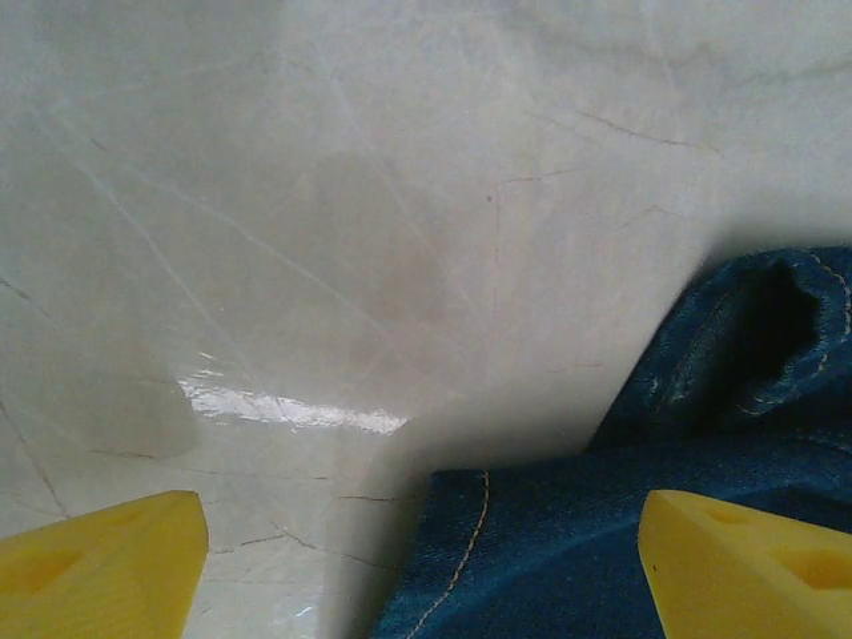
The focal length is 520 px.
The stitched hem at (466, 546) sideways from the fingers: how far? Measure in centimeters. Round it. 1 centimeter to the right
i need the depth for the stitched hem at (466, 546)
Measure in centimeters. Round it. 12 centimeters
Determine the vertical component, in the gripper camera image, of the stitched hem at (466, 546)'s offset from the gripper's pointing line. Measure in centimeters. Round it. 3 centimeters down
